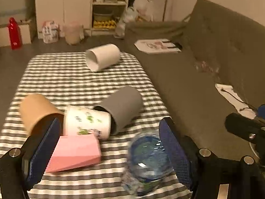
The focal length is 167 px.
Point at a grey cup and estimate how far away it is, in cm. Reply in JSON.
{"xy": [122, 107], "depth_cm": 32.0}
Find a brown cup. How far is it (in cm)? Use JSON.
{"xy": [38, 111], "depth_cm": 26.5}
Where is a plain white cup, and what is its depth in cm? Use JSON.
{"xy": [103, 57], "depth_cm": 51.3}
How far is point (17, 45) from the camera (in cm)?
177.7
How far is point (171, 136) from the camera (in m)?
0.093
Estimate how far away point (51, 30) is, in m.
1.883
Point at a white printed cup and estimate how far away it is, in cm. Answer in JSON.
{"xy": [88, 125], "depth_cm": 28.8}
